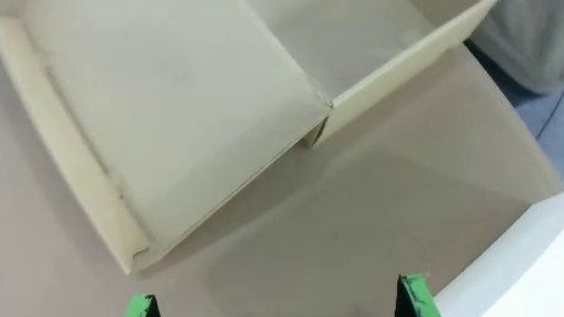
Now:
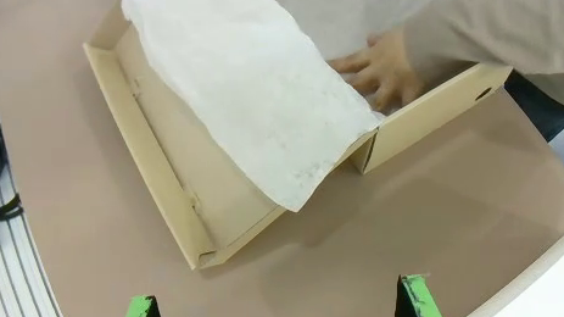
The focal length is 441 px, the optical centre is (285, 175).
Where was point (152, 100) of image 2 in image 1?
[66, 72]
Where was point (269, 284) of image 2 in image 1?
[214, 278]
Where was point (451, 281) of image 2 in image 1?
[412, 261]
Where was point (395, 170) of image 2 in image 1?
[346, 139]
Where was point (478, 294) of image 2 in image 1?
[440, 273]
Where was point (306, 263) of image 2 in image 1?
[252, 252]
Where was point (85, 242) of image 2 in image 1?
[8, 244]
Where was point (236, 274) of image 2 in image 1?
[177, 270]
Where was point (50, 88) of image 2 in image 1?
out of view
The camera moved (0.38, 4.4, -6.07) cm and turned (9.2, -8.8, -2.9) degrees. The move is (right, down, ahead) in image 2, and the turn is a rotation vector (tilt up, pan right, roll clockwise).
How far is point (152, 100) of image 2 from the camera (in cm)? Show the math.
Match in image 1: (66, 72)
Lens distortion: too large to triangulate
Depth: about 50.9 cm
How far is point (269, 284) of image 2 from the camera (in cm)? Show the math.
Match in image 1: (214, 278)
Lens distortion: small
Without the rotation = (214, 278) rotated by (-9.2, 8.8, 2.9) degrees = (273, 352)
Parallax in y = 352 - 284 = 68 px
Pixels from centre = 352 - 175 = 177 px
Depth = (focal length * move down - pixels from centre * move ahead) / parallax = (441 * 4.4 - 177 * (-6.07)) / 68 = (1940.4 - (-1074.39)) / 68 = 3014.79 / 68 = 44.3 cm
